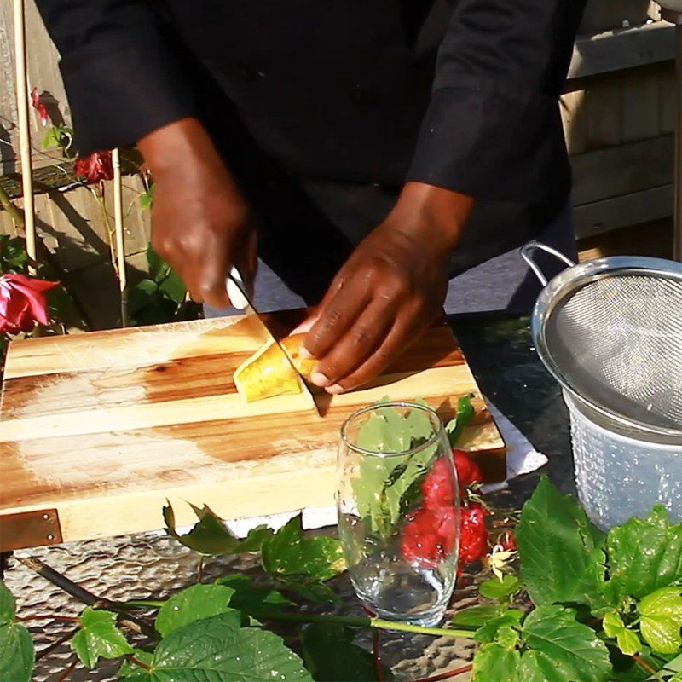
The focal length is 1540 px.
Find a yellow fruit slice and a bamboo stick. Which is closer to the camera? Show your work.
Yellow fruit slice: at (272, 371), depth ~ 122.7 cm
Bamboo stick: at (120, 233), depth ~ 189.3 cm
Compare the depths: 122.7 < 189.3
Closer: yellow fruit slice
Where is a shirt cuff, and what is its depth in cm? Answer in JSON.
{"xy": [492, 145], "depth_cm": 127.3}
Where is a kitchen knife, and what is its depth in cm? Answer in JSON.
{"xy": [261, 324], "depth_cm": 134.0}
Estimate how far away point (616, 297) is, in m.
1.131
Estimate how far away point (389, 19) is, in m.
1.338
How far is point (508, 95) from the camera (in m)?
1.267
